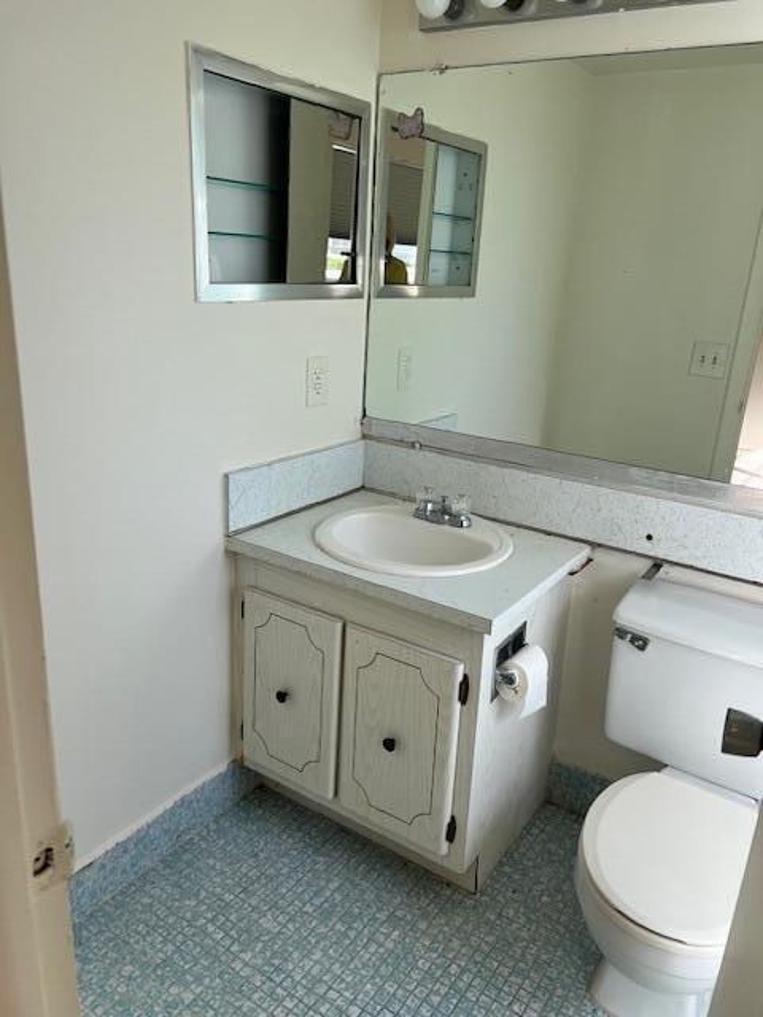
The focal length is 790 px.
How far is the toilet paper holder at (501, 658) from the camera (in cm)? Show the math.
Edges: (526, 621), (493, 699)
True size ≈ 18.4 cm
Size in the image = √((526 - 493)² + (699 - 621)²) = 85 px
Depth = focal length · true size / size in the image = 790 · 18.4 / 85 = 171.0 cm
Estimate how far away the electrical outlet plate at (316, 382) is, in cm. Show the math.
Edges: (317, 356), (317, 406)
True size ≈ 13.3 cm
Size in the image = 406 - 356 = 50 px
Depth = focal length · true size / size in the image = 790 · 13.3 / 50 = 210.1 cm
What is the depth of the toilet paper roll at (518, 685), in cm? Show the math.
Edges: (523, 647), (522, 718)
True size ≈ 15.3 cm
Size in the image = √((523 - 522)² + (718 - 647)²) = 71 px
Depth = focal length · true size / size in the image = 790 · 15.3 / 71 = 170.2 cm
